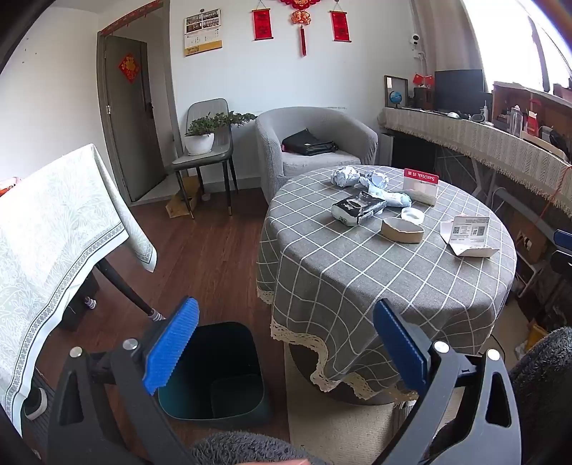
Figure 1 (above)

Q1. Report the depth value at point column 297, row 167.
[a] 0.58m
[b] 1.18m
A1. b

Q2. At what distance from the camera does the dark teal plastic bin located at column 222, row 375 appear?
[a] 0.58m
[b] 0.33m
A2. a

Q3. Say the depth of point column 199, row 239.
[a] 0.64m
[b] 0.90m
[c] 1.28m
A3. c

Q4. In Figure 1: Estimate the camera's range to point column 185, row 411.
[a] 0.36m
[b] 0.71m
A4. a

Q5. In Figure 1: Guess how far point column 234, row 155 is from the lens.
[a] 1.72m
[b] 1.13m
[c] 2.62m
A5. a

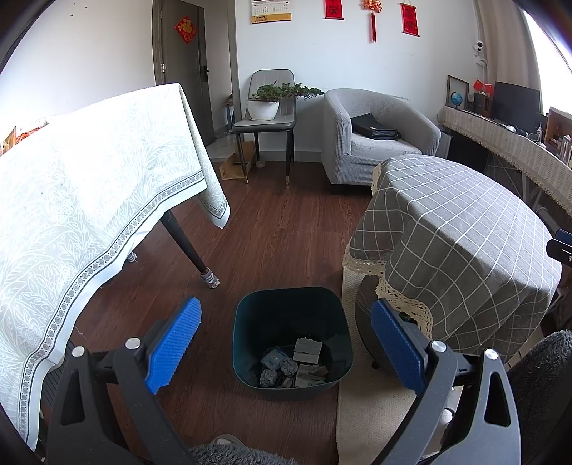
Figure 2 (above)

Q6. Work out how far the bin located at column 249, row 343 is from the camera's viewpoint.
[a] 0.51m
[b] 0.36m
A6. a

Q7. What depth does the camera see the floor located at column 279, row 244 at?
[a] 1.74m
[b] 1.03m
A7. b

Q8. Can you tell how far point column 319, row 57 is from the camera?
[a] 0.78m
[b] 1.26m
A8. b

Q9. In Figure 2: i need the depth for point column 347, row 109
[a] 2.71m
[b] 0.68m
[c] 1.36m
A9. c

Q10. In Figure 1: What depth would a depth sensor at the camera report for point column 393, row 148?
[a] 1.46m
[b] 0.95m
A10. a

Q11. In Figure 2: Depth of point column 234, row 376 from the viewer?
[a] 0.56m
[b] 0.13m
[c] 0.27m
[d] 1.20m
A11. a

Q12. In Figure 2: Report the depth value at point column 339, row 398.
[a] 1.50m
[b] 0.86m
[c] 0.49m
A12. c

